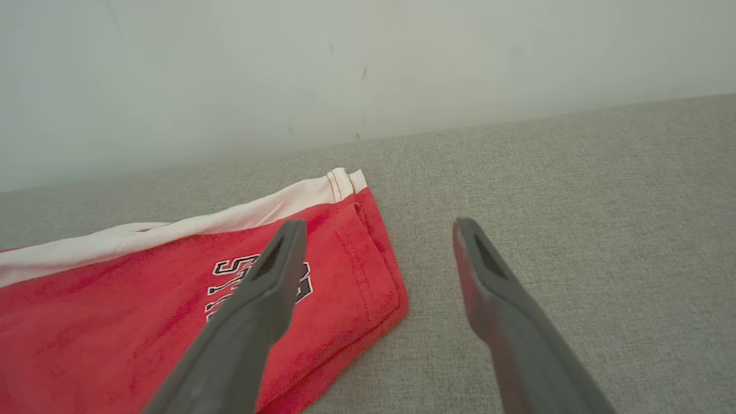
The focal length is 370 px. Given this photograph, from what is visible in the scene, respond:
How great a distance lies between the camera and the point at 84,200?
1.179 feet

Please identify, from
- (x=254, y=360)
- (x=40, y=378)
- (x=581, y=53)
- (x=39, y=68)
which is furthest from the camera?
(x=39, y=68)

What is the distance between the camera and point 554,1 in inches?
14.16

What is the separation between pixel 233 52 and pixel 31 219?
10.31 inches

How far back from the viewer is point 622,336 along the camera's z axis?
17.4 cm

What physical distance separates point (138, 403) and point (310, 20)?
0.370 m

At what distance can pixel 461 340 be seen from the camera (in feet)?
0.619

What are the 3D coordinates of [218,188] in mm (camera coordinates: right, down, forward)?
(-129, -16, 328)

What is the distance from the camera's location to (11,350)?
20.1 cm

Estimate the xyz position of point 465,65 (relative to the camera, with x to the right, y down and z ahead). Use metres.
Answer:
(0.114, -0.166, 0.419)

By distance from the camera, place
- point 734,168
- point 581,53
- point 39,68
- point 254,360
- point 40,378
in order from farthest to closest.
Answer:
1. point 39,68
2. point 581,53
3. point 734,168
4. point 40,378
5. point 254,360

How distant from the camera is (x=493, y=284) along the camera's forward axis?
0.080m

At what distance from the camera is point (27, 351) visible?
20.0cm

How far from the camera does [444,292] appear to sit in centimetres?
20.9

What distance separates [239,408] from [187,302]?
0.166 metres

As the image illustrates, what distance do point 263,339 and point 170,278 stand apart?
0.596 ft

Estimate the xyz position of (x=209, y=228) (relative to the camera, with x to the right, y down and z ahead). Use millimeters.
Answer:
(-106, 14, 253)

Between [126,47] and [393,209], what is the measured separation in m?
0.396

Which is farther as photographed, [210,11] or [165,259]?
[210,11]

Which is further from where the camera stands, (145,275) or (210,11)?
(210,11)

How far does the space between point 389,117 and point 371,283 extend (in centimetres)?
32.1

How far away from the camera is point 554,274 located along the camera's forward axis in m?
0.203

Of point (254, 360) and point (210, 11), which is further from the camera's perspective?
point (210, 11)
